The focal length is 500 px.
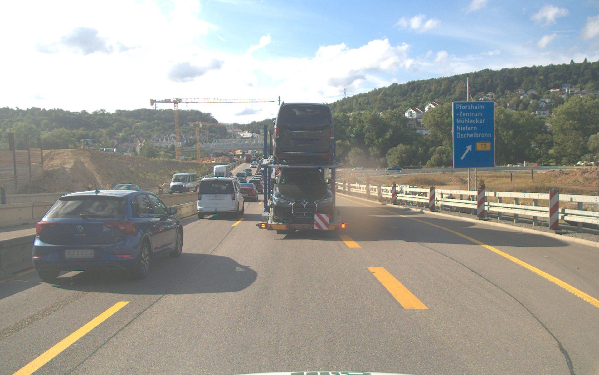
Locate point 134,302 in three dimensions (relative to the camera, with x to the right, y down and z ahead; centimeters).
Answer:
(-229, 151, 677)

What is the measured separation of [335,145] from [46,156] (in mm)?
52964

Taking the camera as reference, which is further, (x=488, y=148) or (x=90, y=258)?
(x=488, y=148)

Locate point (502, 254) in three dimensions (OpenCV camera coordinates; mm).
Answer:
(4301, 1452, 10921)

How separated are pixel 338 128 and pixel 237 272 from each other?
377 inches

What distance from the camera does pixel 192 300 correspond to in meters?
6.84

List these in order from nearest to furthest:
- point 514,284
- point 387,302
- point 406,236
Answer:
point 387,302, point 514,284, point 406,236

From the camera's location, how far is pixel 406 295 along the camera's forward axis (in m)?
7.00

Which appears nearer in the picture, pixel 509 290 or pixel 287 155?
pixel 509 290

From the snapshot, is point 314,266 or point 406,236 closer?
point 314,266

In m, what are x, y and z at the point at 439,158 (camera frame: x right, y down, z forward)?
(6.40, -1.18, 23.87)

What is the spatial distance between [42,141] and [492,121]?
1890 inches

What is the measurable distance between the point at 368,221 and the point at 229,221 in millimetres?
5834

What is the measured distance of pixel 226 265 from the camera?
9.78 m

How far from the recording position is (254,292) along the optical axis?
7318 millimetres

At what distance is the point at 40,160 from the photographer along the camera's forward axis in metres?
53.5

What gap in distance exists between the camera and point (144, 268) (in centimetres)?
805

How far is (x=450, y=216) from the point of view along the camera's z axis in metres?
22.8

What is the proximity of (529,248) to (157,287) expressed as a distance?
28.3ft

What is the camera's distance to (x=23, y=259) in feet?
30.3

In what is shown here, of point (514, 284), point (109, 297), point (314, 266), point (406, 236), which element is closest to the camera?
point (109, 297)

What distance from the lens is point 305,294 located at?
7.23m

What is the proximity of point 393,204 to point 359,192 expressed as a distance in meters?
15.0
